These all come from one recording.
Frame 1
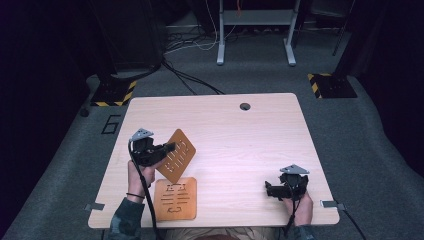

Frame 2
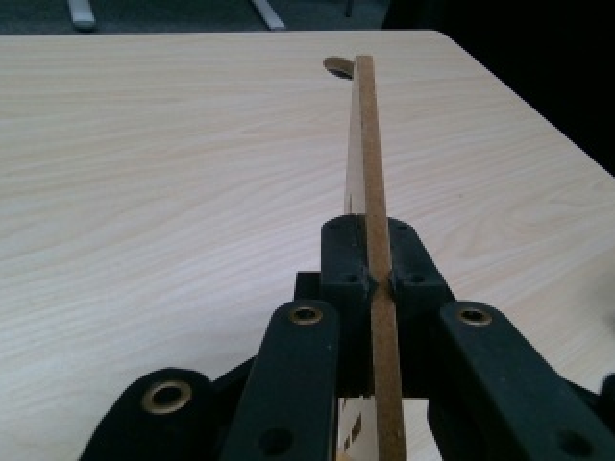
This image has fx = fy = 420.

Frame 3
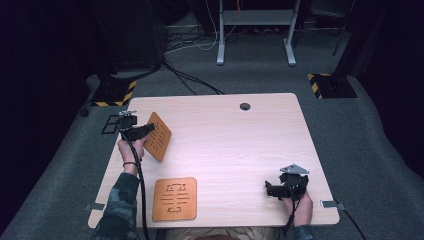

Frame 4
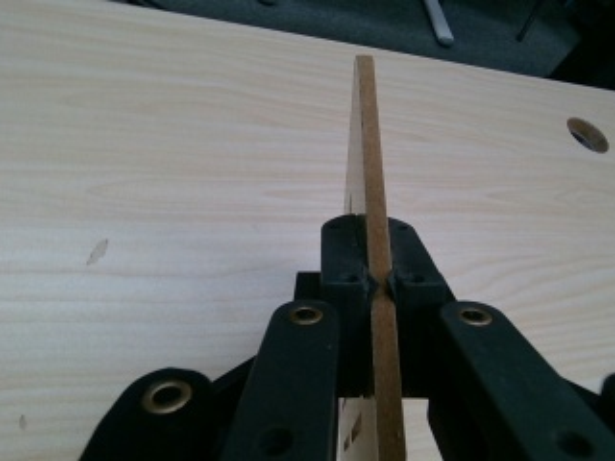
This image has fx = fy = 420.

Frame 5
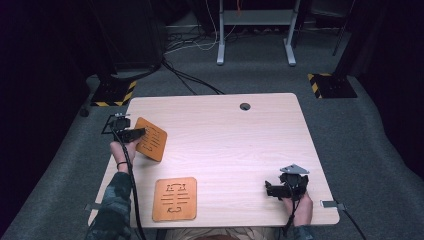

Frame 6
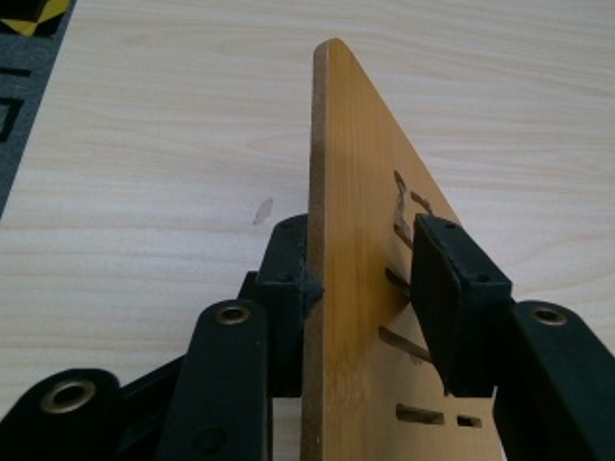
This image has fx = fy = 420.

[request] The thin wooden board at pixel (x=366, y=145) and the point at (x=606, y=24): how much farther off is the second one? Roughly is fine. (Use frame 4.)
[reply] approx. 123 cm
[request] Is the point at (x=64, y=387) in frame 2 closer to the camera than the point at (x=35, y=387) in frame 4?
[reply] no
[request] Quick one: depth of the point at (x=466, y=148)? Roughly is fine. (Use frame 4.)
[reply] approx. 35 cm
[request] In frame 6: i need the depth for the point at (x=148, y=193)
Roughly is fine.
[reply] approx. 20 cm
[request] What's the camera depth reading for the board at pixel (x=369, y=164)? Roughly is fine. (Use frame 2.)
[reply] approx. 10 cm
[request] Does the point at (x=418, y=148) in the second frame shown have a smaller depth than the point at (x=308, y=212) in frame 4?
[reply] no
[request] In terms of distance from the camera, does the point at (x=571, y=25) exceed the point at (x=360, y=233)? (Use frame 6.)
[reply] yes
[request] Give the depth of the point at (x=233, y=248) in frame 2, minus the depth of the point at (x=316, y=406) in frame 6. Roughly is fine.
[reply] 23 cm
